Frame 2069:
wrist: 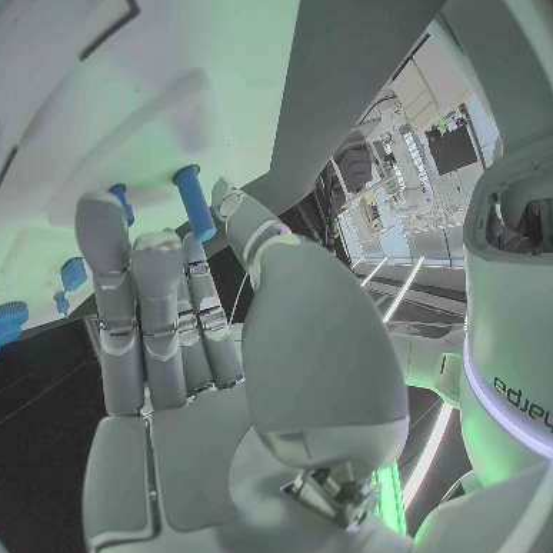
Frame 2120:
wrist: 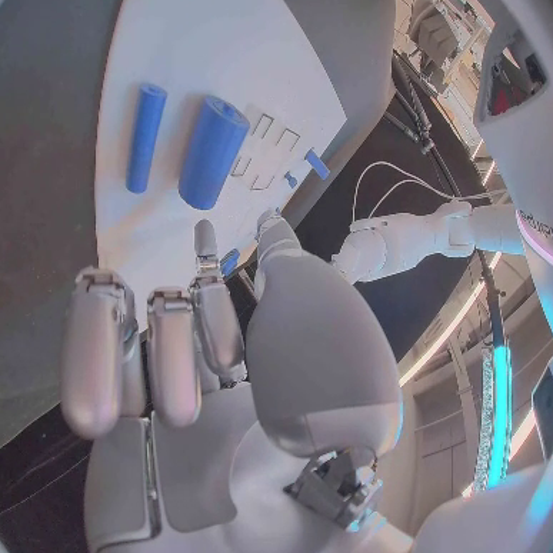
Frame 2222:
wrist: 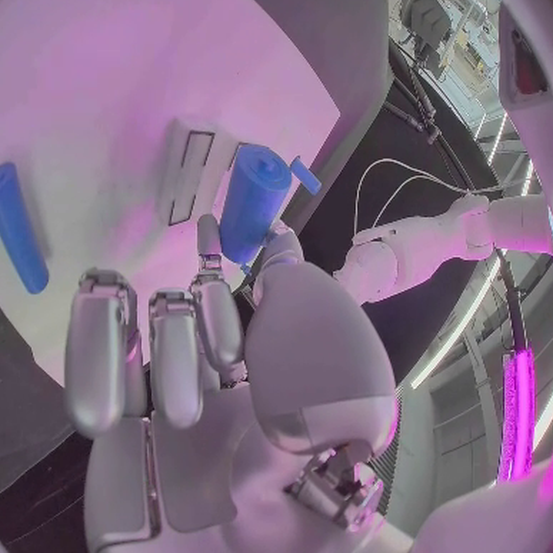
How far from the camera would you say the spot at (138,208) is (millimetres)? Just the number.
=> 95
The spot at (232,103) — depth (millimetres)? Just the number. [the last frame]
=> 104
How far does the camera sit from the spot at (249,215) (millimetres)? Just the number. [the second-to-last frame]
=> 305
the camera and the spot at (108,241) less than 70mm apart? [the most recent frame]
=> No
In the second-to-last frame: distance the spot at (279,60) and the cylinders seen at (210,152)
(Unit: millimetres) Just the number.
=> 89
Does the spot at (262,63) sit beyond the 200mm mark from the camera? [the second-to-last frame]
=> No
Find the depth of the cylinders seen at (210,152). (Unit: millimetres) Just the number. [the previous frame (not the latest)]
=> 105
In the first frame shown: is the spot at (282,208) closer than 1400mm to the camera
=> Yes
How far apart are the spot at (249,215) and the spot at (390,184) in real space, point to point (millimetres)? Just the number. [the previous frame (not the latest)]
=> 682
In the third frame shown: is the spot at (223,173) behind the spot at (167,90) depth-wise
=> Yes
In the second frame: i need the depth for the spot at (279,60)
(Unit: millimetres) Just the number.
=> 118
